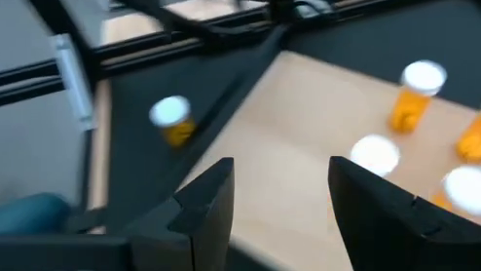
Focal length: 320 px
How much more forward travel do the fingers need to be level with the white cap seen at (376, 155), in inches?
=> 3.0
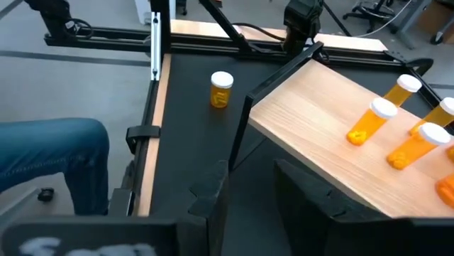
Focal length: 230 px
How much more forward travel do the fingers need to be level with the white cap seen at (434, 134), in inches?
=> 4.8
